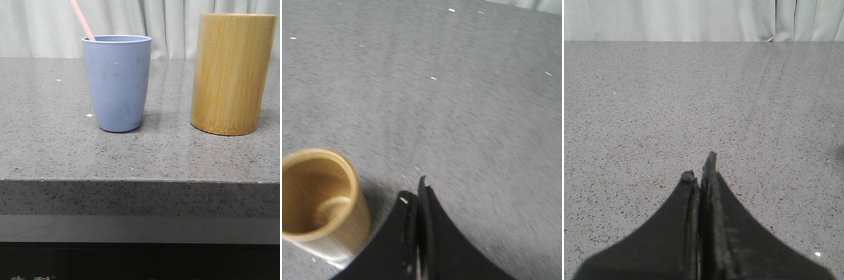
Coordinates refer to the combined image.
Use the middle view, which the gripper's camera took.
**Where along the depth axis is pixel 289,103, counting from the camera?
(a) 11.7 in
(b) 17.4 in**
(b)

**In this photo, does the bamboo cylinder at pixel 314,204 lie less than 7 in from the point the shot was taken from?
(a) Yes
(b) No**
(b)

**From the camera's point of view, is pixel 394,167 or pixel 318,92 farther away?
(a) pixel 394,167
(b) pixel 318,92**
(b)

